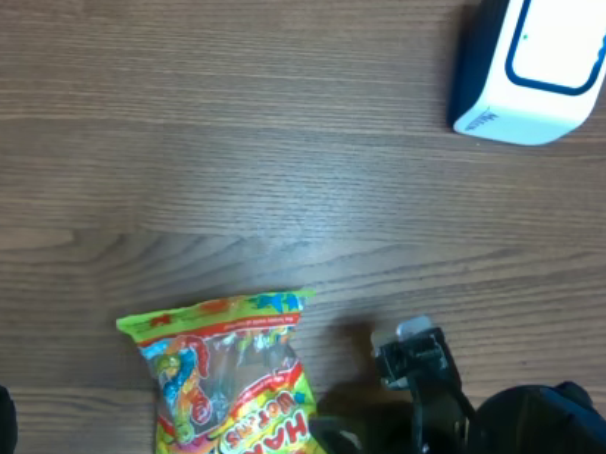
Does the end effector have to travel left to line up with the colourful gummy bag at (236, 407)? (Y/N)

Y.

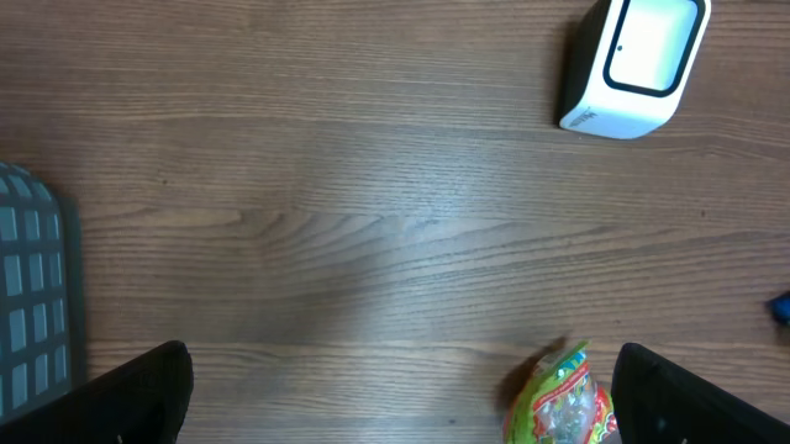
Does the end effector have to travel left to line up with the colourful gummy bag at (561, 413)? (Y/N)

N.

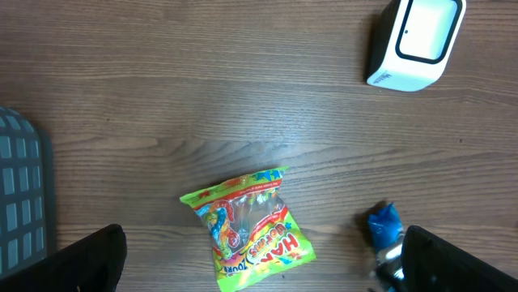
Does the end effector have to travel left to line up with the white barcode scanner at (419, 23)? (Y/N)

N.

